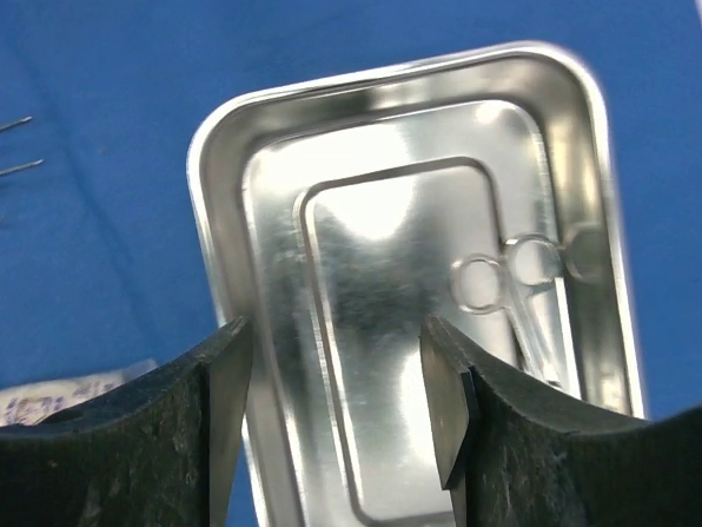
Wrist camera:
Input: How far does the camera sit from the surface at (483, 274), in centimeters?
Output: 22.1cm
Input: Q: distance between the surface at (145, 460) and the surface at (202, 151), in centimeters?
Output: 13.5cm
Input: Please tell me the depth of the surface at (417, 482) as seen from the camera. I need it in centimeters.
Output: 22.8cm
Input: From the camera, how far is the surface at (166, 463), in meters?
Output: 0.078m
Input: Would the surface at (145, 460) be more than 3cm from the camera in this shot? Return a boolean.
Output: true
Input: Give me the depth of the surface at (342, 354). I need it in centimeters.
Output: 22.6cm
